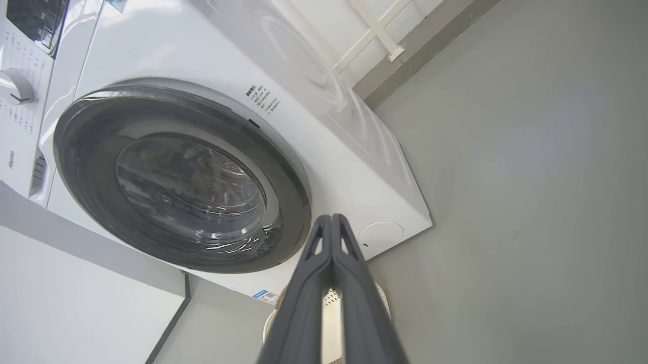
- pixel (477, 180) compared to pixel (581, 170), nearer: pixel (581, 170)
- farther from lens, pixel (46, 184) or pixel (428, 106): pixel (428, 106)
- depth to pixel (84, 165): 0.409 m
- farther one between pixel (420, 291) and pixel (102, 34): pixel (420, 291)
